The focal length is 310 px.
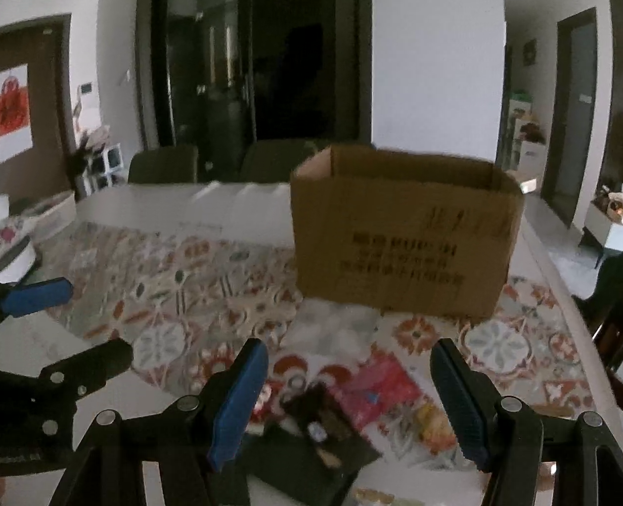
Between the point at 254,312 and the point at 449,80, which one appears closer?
the point at 254,312

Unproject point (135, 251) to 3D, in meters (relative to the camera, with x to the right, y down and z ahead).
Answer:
(-0.344, -0.006, 0.522)

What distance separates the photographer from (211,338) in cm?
31.9

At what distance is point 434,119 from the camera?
1202 millimetres

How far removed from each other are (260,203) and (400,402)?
534mm

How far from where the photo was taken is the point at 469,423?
0.07 m

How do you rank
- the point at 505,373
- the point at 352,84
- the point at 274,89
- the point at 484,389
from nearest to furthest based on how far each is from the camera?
the point at 484,389 < the point at 505,373 < the point at 352,84 < the point at 274,89

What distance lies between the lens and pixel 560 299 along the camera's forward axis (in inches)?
12.09

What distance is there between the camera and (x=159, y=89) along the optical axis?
1675 mm

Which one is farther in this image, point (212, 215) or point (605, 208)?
point (605, 208)

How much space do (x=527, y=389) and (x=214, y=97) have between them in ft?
6.41

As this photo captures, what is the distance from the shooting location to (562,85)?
2008 mm

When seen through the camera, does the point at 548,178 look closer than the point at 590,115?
No

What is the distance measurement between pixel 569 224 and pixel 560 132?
1113mm

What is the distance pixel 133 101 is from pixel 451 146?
202.4 centimetres

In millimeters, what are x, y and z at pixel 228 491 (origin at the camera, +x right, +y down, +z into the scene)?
(-66, 169, 164)

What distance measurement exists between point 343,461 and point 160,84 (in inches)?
87.78

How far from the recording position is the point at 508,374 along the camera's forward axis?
23.4 centimetres

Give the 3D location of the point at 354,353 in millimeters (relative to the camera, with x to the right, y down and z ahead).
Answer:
(41, 99, 288)

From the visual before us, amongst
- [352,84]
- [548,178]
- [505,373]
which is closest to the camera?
[505,373]

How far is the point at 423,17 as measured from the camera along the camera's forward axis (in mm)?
972

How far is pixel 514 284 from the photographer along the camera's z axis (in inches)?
13.81

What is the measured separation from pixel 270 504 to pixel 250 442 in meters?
0.05
